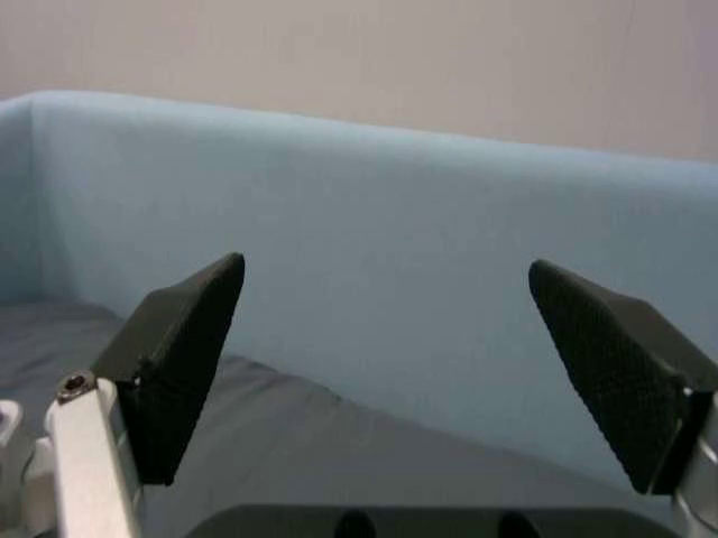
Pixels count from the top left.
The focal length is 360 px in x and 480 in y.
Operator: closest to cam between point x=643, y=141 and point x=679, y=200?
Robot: point x=679, y=200
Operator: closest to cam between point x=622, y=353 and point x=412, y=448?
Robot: point x=622, y=353
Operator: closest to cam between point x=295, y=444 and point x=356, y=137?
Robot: point x=295, y=444
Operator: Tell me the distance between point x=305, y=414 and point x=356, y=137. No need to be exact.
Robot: 0.36 meters
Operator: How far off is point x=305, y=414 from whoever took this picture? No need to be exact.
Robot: 0.59 meters
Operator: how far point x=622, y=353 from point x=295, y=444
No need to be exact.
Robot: 0.50 meters
